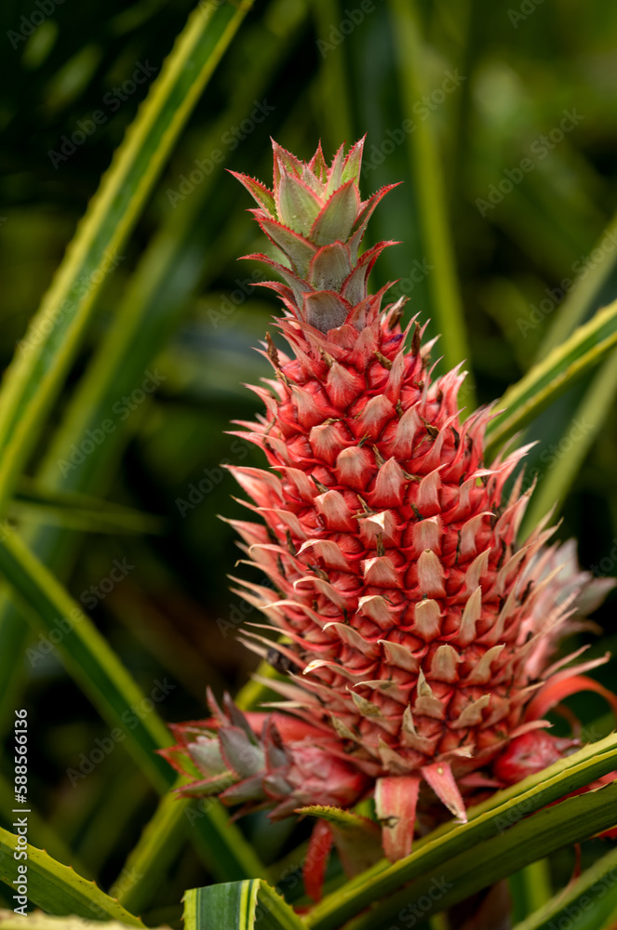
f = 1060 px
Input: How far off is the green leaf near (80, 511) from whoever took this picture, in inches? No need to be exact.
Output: ~16 inches
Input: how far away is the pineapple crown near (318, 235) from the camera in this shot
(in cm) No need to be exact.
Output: ~29 centimeters
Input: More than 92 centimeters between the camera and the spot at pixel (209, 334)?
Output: no
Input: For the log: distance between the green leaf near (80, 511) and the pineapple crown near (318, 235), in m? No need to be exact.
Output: ~0.17 meters
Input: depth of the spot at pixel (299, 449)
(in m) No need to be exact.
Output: ~0.31 meters
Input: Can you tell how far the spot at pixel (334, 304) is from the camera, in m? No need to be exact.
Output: ~0.30 meters
